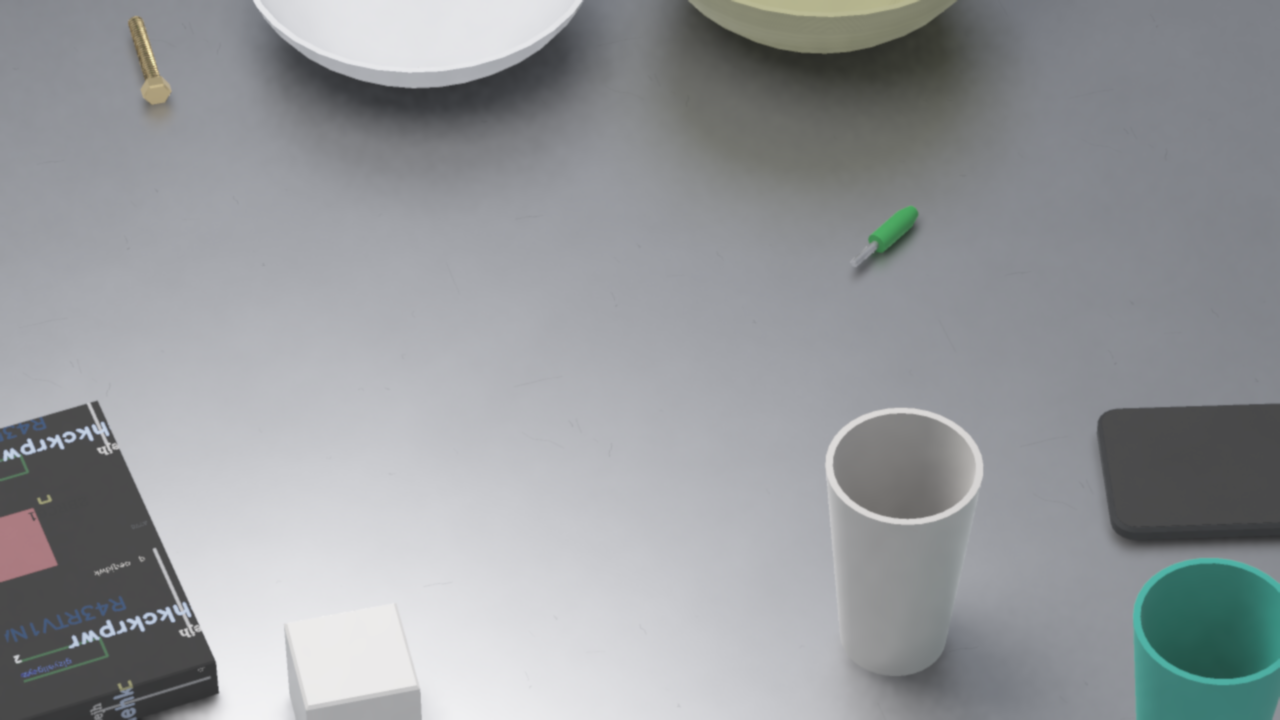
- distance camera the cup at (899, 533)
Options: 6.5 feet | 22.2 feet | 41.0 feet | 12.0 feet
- 6.5 feet
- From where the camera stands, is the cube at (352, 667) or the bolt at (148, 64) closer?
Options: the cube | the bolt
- the cube
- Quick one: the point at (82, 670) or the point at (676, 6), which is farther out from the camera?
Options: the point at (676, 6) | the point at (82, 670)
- the point at (676, 6)
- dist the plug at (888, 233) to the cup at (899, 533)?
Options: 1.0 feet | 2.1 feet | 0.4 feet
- 1.0 feet
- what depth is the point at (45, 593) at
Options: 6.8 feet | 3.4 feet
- 6.8 feet
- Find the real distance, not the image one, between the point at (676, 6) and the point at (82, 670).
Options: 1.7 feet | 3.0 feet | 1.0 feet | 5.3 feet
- 1.7 feet
